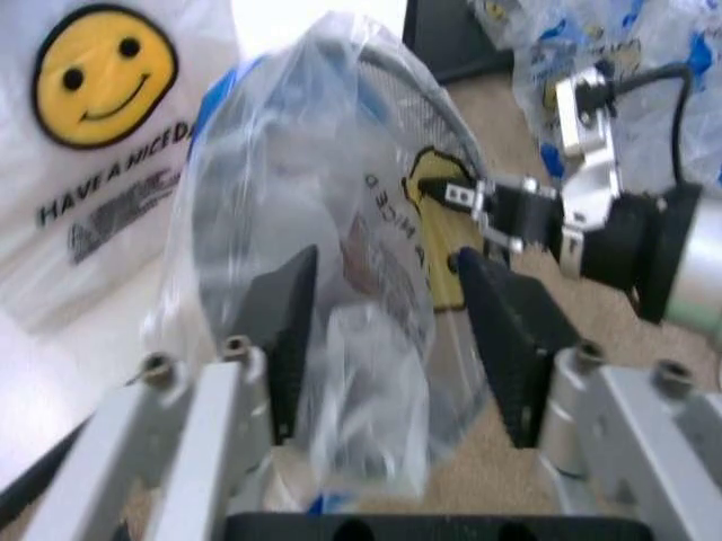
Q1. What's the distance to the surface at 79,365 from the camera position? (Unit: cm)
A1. 48.4 cm

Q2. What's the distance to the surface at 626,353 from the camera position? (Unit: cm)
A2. 73.6 cm

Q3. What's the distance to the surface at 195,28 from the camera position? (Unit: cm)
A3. 37.9 cm

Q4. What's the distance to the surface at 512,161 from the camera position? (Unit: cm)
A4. 98.0 cm

